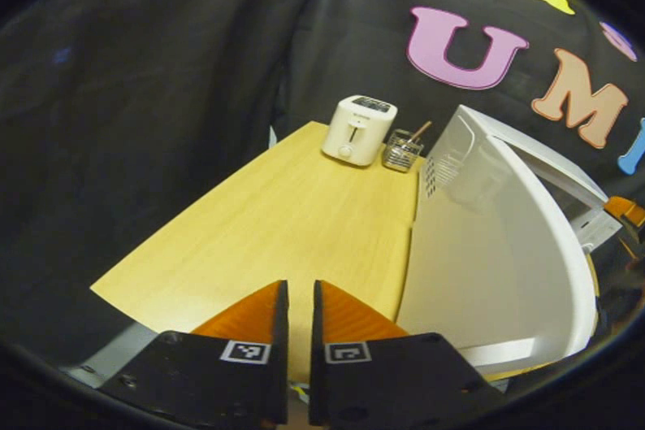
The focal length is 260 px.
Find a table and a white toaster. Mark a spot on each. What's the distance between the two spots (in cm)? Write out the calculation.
Table: pixel (273, 218), depth ≈ 39.9 cm
White toaster: pixel (358, 128), depth ≈ 51.7 cm
Offset in the image plane ≈ 25.1 cm
Depth offset = 51.7 − 39.9 = 11.8 cm
Straight-line distance = √(offset in the image plane² + depth offset²) = √(25.1² + 11.8²) = 27.7 cm
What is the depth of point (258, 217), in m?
0.393
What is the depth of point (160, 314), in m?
0.229
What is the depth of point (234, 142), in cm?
73.7
